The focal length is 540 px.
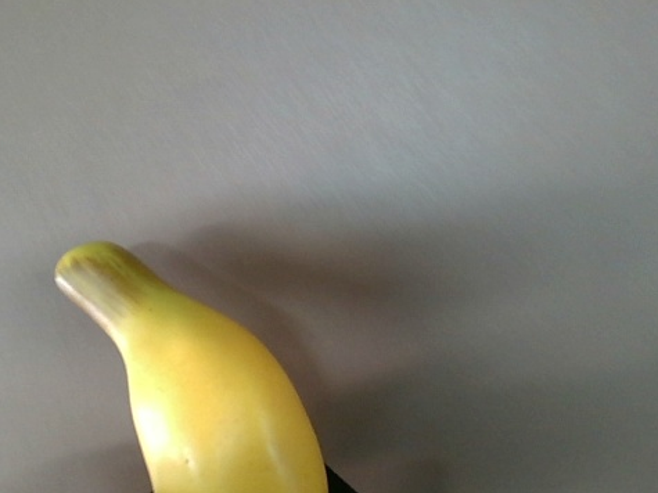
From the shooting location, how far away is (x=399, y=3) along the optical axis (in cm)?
14.1

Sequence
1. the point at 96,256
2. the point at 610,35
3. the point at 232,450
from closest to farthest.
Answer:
the point at 232,450 < the point at 96,256 < the point at 610,35

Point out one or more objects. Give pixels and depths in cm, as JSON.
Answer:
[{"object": "banana", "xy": [216, 441], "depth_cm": 9.9}]

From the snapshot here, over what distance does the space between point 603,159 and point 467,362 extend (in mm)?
64

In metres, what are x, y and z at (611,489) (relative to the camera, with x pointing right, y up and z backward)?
(0.080, -0.069, -0.153)

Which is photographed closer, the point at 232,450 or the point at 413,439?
the point at 232,450

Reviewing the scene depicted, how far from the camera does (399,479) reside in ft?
0.505

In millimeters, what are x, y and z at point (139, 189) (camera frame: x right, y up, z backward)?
(-53, 16, -146)

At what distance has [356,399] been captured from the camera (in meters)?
0.152

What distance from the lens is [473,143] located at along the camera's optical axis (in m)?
0.145

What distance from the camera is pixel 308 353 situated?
0.493 feet

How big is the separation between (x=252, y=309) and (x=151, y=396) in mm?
49

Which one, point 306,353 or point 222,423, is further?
point 306,353

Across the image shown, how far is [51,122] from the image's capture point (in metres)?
0.145

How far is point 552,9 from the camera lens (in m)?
0.141

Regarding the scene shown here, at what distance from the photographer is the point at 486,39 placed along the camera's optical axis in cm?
14.2

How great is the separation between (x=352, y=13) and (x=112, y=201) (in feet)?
0.267

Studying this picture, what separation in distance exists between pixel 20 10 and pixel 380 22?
0.315 ft
